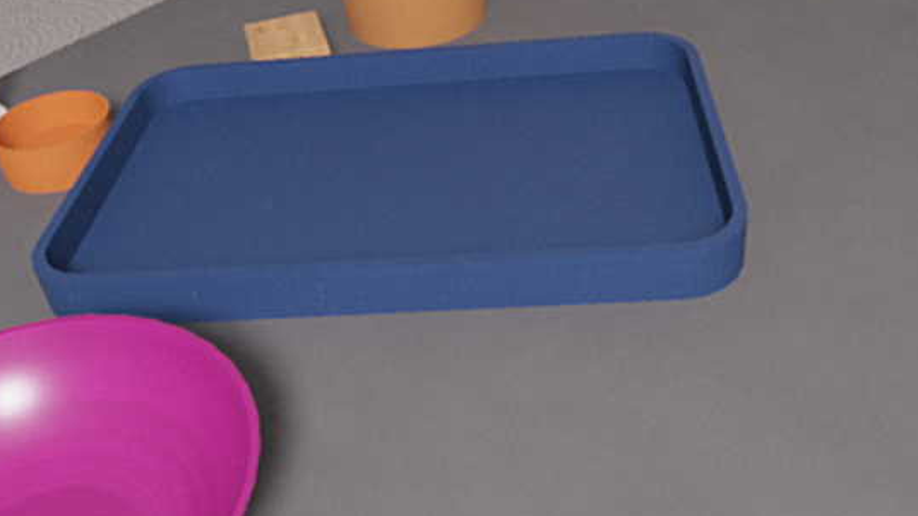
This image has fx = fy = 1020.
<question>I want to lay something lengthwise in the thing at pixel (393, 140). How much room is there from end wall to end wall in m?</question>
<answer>0.335 m</answer>
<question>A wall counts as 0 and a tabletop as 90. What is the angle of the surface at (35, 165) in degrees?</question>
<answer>1°</answer>
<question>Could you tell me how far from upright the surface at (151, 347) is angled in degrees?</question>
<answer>25°</answer>
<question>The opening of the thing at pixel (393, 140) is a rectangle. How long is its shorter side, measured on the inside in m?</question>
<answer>0.208 m</answer>
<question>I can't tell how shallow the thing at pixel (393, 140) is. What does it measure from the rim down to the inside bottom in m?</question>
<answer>0.022 m</answer>
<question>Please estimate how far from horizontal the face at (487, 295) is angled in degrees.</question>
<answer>90°</answer>
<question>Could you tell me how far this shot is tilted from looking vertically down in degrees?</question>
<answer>52°</answer>
